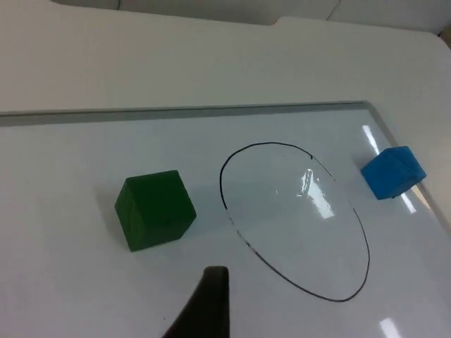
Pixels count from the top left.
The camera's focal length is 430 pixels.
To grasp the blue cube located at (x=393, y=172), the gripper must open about 3 in.
